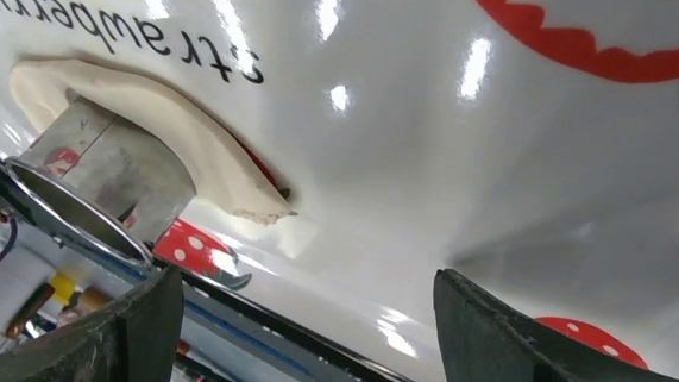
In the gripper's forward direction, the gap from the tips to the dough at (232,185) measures 3 centimeters.
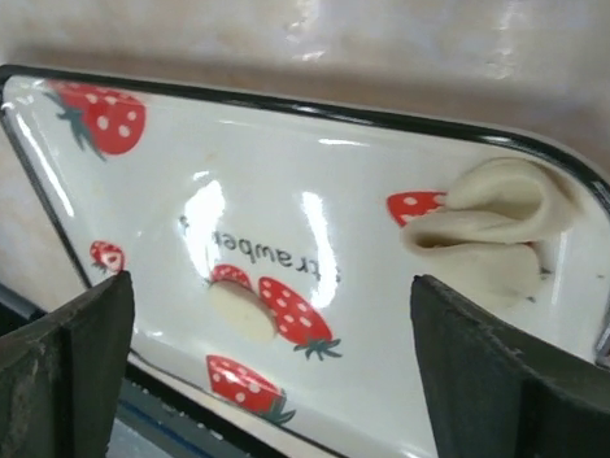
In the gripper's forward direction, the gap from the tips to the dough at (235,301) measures 10 centimeters.
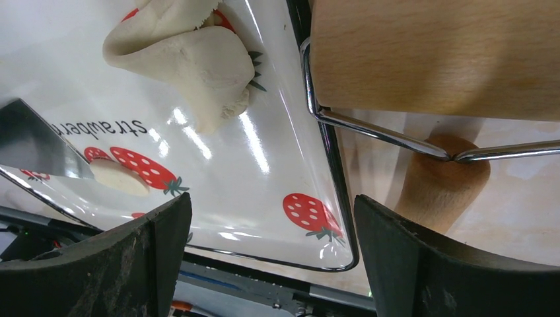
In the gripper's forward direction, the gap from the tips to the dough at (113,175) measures 7 centimeters.
